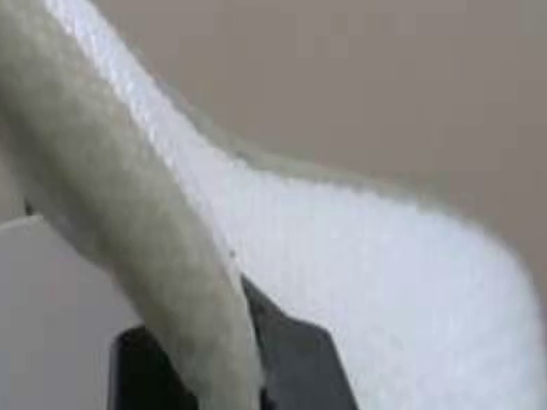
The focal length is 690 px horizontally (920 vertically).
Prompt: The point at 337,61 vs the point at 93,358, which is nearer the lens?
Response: For the point at 337,61 versus the point at 93,358, closer to the camera is the point at 93,358.

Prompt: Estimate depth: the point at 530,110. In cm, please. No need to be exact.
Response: The camera is separated from the point at 530,110 by 127 cm.

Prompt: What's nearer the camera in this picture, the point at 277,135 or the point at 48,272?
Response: Out of the point at 277,135 and the point at 48,272, closest to the camera is the point at 48,272.

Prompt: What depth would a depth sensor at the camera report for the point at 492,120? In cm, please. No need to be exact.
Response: The point at 492,120 lies at roughly 130 cm from the camera.

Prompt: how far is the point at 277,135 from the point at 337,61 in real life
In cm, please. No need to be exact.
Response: The point at 277,135 lies at a distance from the point at 337,61 of about 18 cm.

